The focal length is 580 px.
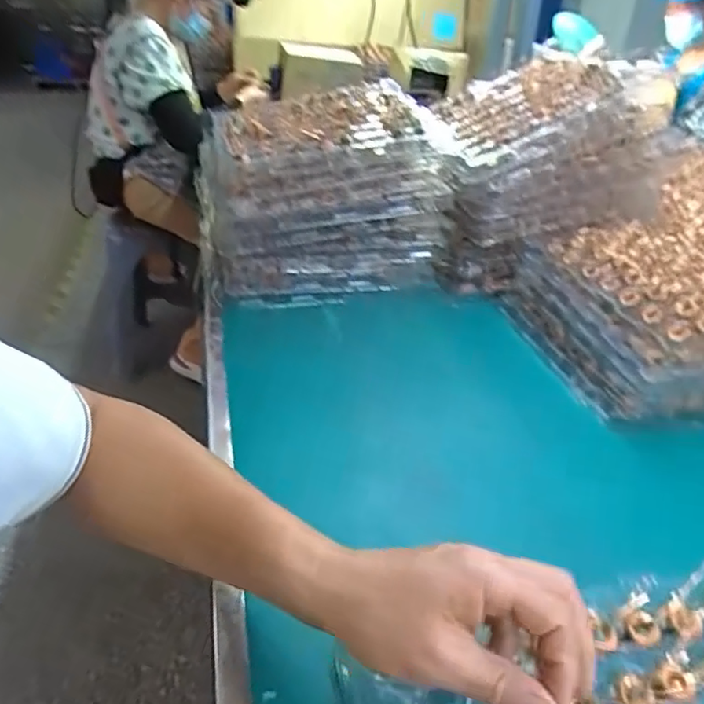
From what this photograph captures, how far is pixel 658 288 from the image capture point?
60.8 centimetres

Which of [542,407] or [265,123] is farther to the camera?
[265,123]

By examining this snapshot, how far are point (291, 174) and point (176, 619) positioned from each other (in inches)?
35.38

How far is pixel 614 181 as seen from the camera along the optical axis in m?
0.792

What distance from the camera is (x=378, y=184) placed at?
2.381 ft

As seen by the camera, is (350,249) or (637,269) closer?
(637,269)

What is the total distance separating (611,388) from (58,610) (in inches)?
42.28

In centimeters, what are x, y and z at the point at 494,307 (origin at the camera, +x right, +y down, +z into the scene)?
(19.6, -6.1, 79.8)

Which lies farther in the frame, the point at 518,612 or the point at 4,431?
the point at 4,431

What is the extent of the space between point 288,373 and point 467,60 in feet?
3.144

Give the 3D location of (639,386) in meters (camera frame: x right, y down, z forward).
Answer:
(0.278, 0.033, 0.562)

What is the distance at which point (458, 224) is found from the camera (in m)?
0.792

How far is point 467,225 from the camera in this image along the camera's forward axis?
0.790 m

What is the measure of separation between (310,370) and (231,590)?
0.396 meters

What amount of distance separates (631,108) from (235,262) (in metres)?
0.558

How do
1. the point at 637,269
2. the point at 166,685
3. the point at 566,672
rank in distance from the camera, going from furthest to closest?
the point at 166,685
the point at 637,269
the point at 566,672

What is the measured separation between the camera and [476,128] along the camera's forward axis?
831 millimetres

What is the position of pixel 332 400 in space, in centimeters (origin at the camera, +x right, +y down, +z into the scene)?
(-2.5, 6.3, 76.1)

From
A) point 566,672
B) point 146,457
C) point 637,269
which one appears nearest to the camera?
point 566,672

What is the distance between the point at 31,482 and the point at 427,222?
59.0cm

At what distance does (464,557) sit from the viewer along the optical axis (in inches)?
11.36

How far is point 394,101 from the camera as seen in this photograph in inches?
31.96

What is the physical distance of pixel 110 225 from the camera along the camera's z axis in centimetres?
162.1
